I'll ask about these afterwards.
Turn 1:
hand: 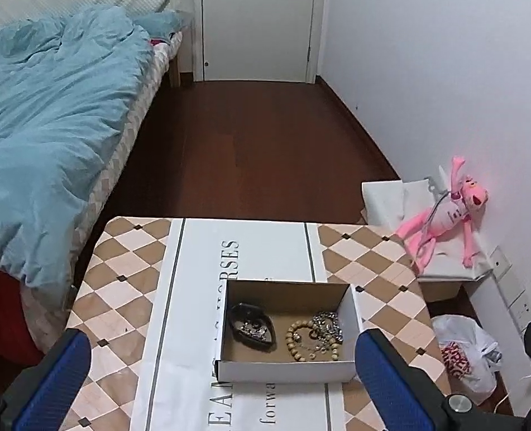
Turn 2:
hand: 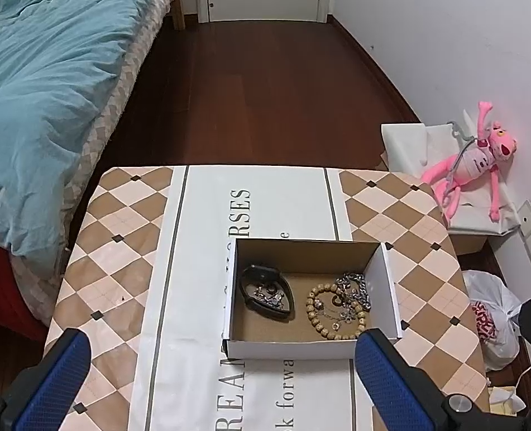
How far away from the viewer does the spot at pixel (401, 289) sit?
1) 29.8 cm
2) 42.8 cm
2) 42.8 cm
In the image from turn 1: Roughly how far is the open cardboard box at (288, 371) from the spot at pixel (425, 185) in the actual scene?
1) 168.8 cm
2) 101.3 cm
2) 101.3 cm
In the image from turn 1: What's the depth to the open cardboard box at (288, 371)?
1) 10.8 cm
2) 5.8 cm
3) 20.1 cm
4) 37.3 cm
4) 37.3 cm
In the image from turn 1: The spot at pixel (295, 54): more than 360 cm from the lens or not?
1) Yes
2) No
2) No
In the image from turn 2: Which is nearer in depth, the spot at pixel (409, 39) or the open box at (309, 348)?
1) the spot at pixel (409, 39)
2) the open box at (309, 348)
2) the open box at (309, 348)
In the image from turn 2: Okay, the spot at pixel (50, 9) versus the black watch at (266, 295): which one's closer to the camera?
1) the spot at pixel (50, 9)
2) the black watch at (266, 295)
2) the black watch at (266, 295)
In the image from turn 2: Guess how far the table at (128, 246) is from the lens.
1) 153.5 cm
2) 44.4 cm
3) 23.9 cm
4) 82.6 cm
2) 44.4 cm
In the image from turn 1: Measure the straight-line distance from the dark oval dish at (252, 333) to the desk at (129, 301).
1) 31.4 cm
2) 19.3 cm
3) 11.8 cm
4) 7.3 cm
2) 19.3 cm
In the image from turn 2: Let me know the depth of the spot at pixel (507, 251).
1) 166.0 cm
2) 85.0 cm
2) 85.0 cm
